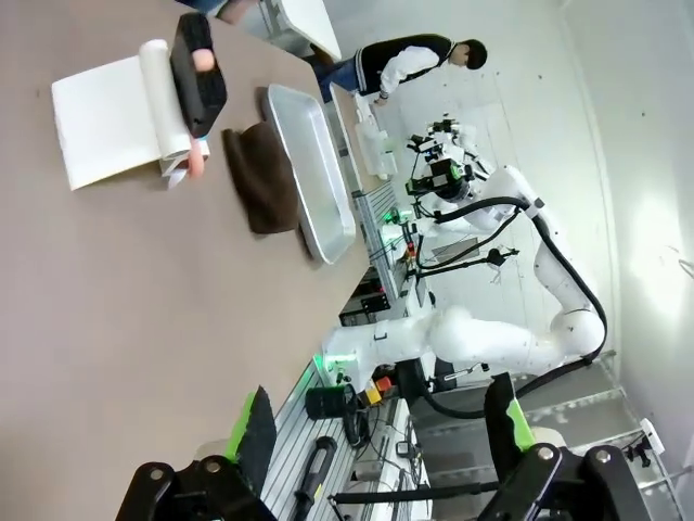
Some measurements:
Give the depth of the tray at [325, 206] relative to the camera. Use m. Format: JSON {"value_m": 0.852}
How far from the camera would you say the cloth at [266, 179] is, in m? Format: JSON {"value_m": 0.542}
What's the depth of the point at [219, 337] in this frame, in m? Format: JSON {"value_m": 0.425}
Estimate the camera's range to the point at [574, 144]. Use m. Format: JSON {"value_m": 3.053}
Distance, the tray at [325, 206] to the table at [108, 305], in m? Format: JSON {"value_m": 0.607}
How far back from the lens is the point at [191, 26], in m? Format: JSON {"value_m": 0.233}
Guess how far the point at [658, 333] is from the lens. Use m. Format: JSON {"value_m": 2.384}
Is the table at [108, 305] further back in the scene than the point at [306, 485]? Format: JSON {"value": false}
